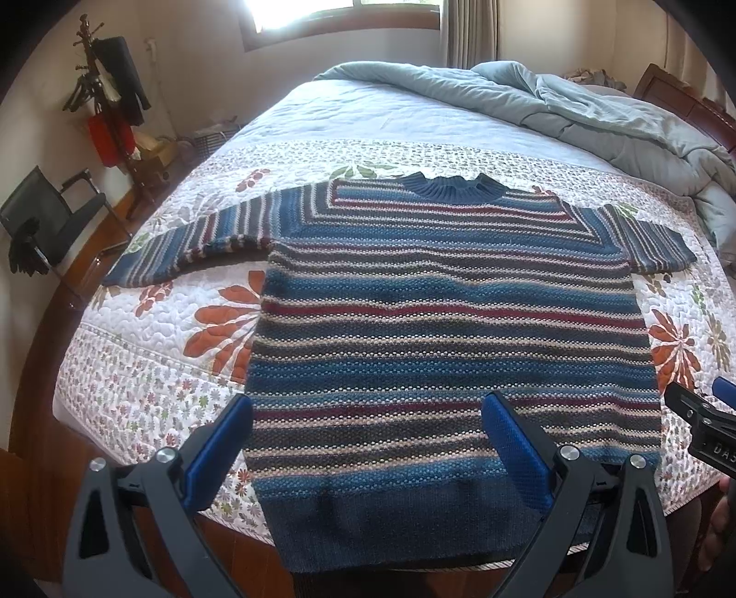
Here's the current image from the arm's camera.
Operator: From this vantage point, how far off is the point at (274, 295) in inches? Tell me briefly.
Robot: Close to 12 inches.
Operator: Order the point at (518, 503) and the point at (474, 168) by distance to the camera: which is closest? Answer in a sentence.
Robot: The point at (518, 503) is in front.
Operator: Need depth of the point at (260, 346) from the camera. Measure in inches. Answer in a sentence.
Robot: That's 11 inches.
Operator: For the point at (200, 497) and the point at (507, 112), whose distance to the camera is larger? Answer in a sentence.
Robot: That's the point at (507, 112).
